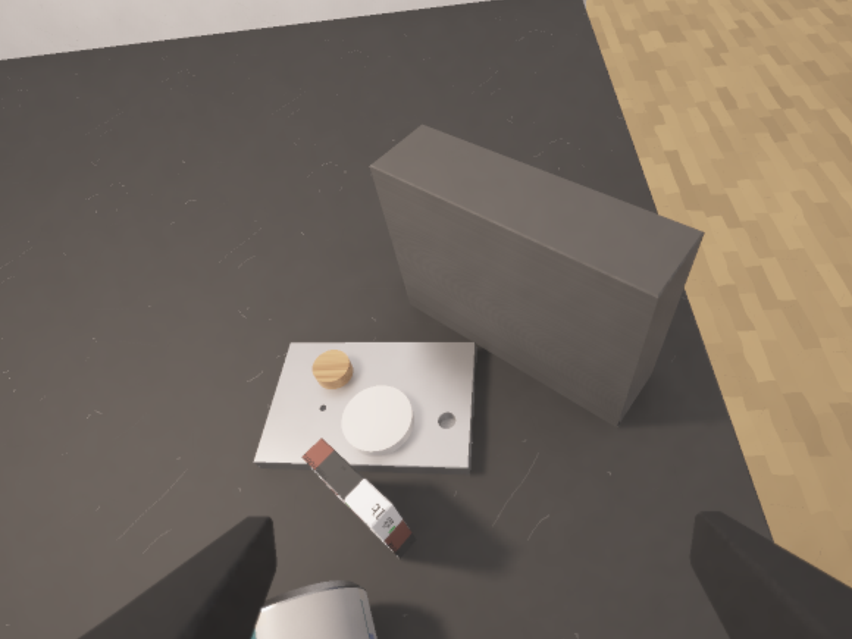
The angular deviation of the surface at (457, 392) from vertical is 90 degrees.
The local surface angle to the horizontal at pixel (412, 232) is 90 degrees.
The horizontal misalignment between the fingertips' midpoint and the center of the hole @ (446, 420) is 111 millimetres.
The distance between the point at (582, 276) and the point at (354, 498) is 148 millimetres.
